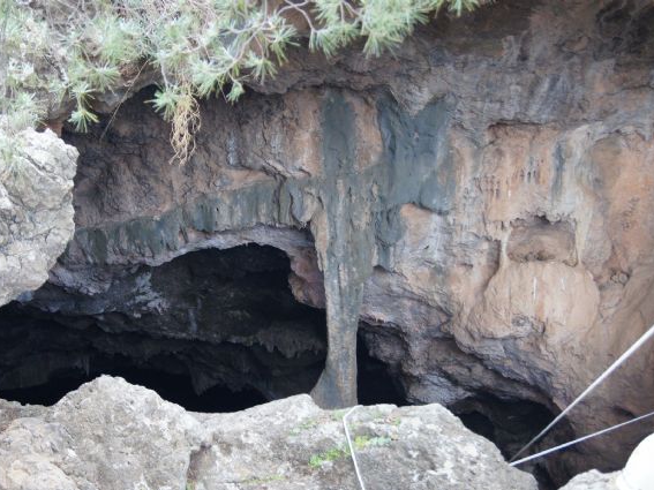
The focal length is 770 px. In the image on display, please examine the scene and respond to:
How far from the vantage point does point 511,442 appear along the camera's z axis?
6.70 metres

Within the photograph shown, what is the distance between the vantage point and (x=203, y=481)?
3.20 meters

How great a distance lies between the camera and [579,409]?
557cm

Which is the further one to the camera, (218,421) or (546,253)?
(546,253)

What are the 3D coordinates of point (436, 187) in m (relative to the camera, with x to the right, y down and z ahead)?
(0.77, -0.41, 5.42)

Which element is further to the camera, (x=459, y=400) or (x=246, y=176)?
(x=459, y=400)

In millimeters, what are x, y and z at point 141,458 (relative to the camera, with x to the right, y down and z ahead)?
(-745, 856, 3091)

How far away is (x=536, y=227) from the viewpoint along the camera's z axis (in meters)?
5.68

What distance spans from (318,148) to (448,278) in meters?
1.47

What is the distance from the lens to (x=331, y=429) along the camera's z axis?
3.44 m

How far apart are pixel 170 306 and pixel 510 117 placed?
3609 millimetres

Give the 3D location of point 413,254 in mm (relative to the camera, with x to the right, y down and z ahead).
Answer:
(649, 69, 5782)

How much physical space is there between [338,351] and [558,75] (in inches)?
95.7

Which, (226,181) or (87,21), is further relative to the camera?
(226,181)

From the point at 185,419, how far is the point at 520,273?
123 inches

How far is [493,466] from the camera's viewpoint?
330 centimetres

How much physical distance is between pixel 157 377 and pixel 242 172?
13.1 ft

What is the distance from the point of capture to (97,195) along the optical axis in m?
5.74

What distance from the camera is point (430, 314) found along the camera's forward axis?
6.14m

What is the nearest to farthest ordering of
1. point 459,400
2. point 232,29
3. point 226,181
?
1. point 232,29
2. point 226,181
3. point 459,400

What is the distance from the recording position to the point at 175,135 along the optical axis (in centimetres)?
378

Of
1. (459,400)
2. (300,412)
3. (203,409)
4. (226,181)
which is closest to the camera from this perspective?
(300,412)

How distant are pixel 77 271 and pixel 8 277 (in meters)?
3.04
